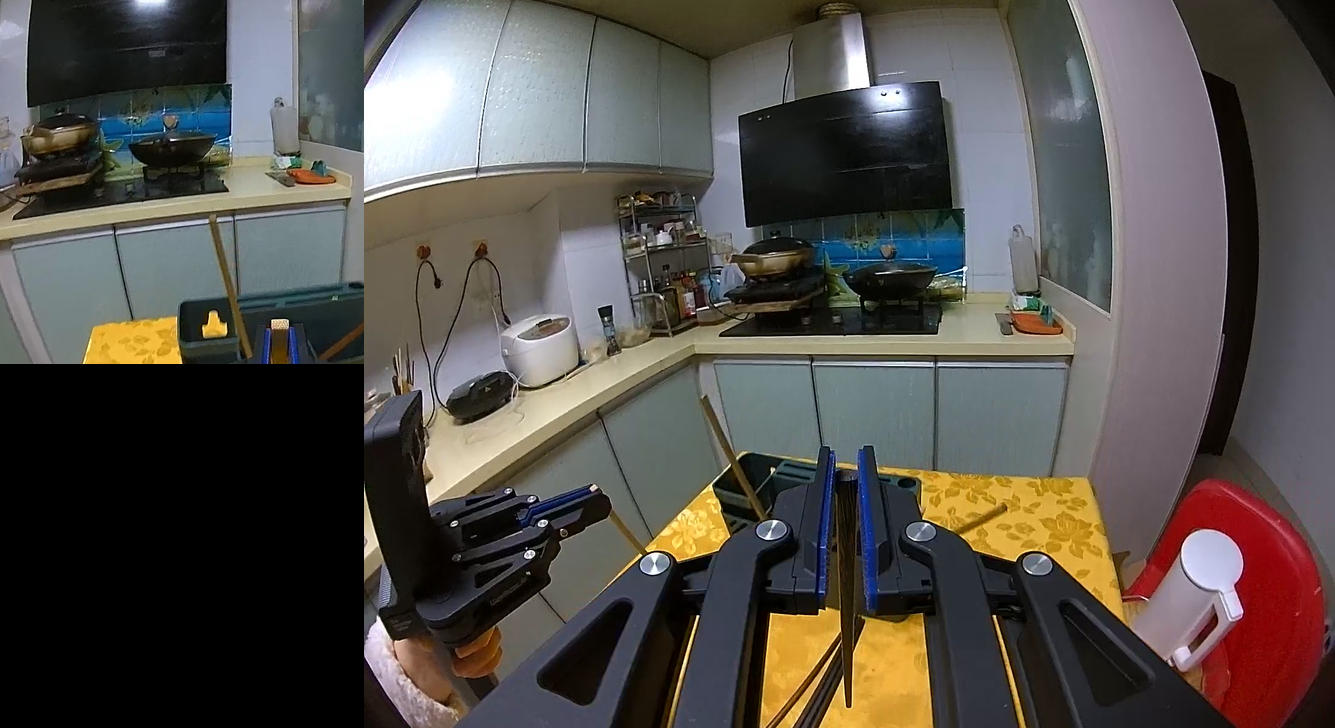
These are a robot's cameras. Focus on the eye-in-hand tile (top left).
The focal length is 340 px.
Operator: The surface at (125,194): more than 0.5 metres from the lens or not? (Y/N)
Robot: Y
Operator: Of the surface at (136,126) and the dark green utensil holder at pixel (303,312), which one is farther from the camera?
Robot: The surface at (136,126)
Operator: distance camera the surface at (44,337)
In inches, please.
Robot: 41.7 inches
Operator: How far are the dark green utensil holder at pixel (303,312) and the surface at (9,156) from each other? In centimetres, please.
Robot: 145.2 centimetres
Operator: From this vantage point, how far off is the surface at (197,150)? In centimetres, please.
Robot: 118.8 centimetres
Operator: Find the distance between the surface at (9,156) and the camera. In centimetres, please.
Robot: 140.2 centimetres
